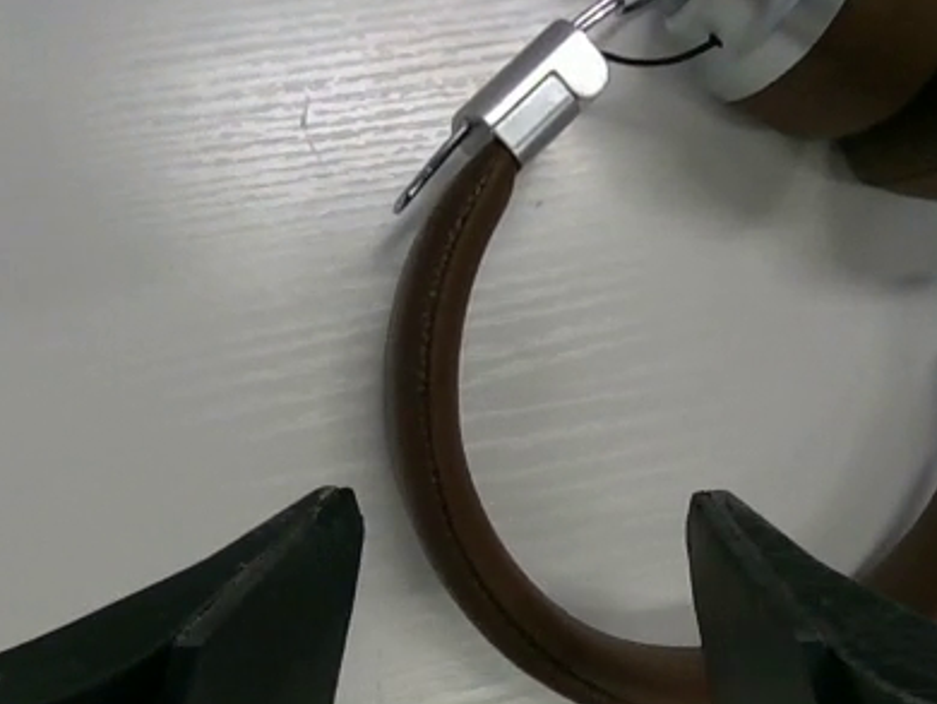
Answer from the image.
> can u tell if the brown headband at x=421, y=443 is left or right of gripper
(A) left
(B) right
(A)
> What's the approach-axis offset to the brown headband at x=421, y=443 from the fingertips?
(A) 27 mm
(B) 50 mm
(A)
